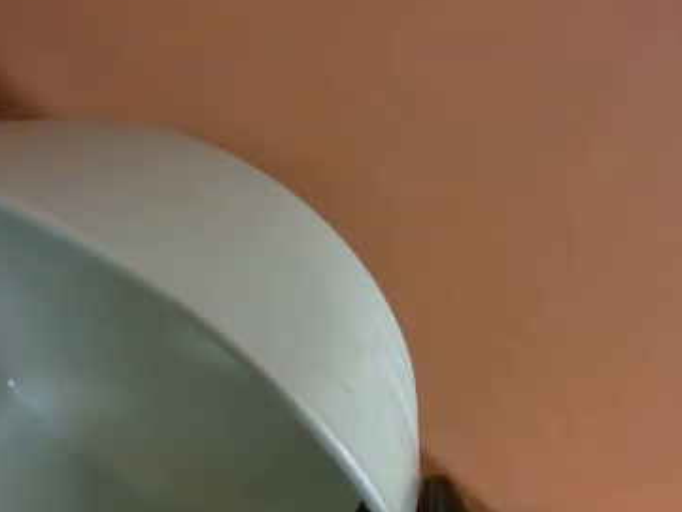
- Q: distance between the mint bowl located at (95, 375) and point (254, 471)? I need it in centimeters.
- about 4.6 cm
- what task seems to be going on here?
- it's hard to say for sure, but the camera may be moving in close to handle a pale rounded container.
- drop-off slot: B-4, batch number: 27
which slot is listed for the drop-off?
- the drop-off slot is B-4.
- How far into the scene is point (480, 273), counting from the camera? I need it in centimeters.
- about 27.2 cm
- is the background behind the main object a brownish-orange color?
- yes, it is
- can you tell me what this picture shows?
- it's a blurry close-up of a pale, rounded bowl-like container against a plain orange-brown surface, with a bit of something dark at the bottom edge.
- Is it more than 30 cm from the camera to point (526, 12)?
- no
- the depth at the mint bowl located at (95, 375)? I need it in centimeters.
- about 15.7 cm
